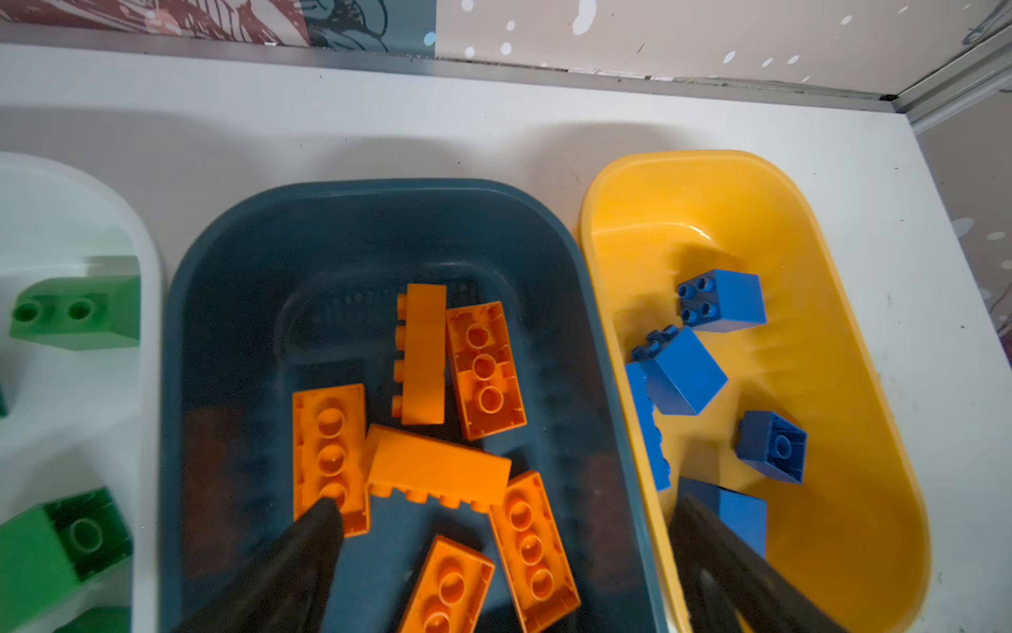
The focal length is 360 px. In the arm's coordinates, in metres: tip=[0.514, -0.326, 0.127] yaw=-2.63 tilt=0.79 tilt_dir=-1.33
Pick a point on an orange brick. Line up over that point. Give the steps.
Orange brick: pixel (535, 565)
Spot straight below the gripper: (458, 474)
Gap right in the picture ≈ 0.045 m
Gap up in the picture ≈ -0.046 m
Picture right, in the arm's axes = (cos(yaw), sin(yaw)) = (cos(-2.63), sin(-2.63)) = (-0.872, -0.490)
Picture up, in the arm's axes = (-sin(yaw), cos(yaw)) = (0.490, -0.872)
Move = gap right × picture right + gap up × picture up = 0.045 × (-0.872, -0.490) + (-0.046) × (0.490, -0.872) = (-0.062, 0.018) m
New position = tip + move = (0.514, -0.326) + (-0.062, 0.018) = (0.452, -0.308) m
Distance to move = √((-0.062)² + 0.018²) = 0.065 m
Lined up to begin with (within 0.02 m)? 0.065 ≥ 0.02, so no
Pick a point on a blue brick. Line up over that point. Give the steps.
Blue brick: pixel (722, 295)
Spot straight below the gripper: (458, 474)
Gap right in the picture ≈ 0.165 m
Gap up in the picture ≈ 0.092 m
Picture right, in the arm's axes = (cos(yaw), sin(yaw)) = (cos(-2.63), sin(-2.63)) = (-0.872, -0.490)
Picture up, in the arm's axes = (-sin(yaw), cos(yaw)) = (0.490, -0.872)
Move = gap right × picture right + gap up × picture up = 0.165 × (-0.872, -0.490) + 0.092 × (0.490, -0.872) = (-0.099, -0.161) m
New position = tip + move = (0.514, -0.326) + (-0.099, -0.161) = (0.415, -0.487) m
Distance to move = √((-0.099)² + (-0.161)²) = 0.189 m
Lined up to begin with (within 0.02 m)? 0.189 ≥ 0.02, so no
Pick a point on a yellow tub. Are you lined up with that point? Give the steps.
Yellow tub: pixel (683, 214)
Spot straight below the gripper: (458, 474)
Gap right in the picture ≈ 0.161 m
Gap up in the picture ≈ 0.154 m
Picture right, in the arm's axes = (cos(yaw), sin(yaw)) = (cos(-2.63), sin(-2.63)) = (-0.872, -0.490)
Picture up, in the arm's axes = (-sin(yaw), cos(yaw)) = (0.490, -0.872)
Move = gap right × picture right + gap up × picture up = 0.161 × (-0.872, -0.490) + 0.154 × (0.490, -0.872) = (-0.065, -0.213) m
New position = tip + move = (0.514, -0.326) + (-0.065, -0.213) = (0.449, -0.539) m
Distance to move = √((-0.065)² + (-0.213)²) = 0.223 m
Lined up (within 0.02 m)? 0.223 ≥ 0.02, so no
